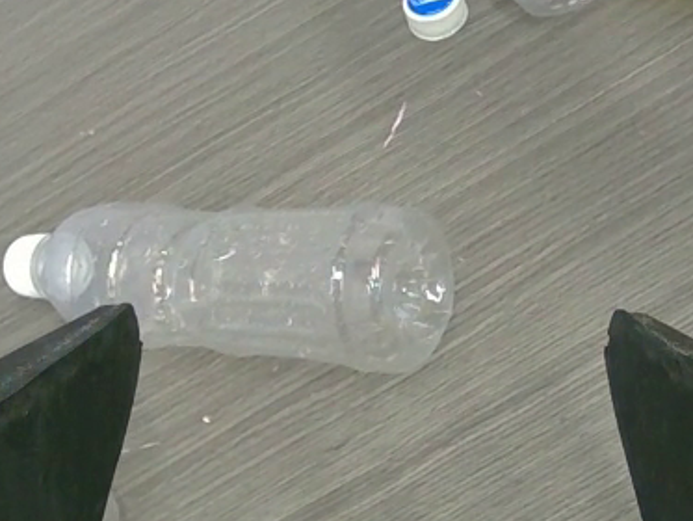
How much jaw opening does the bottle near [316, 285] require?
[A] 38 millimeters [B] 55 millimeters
[B]

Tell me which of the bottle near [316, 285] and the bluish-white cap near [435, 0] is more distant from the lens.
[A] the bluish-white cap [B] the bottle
[A]

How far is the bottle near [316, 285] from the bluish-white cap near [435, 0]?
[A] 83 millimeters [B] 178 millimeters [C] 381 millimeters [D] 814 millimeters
[B]

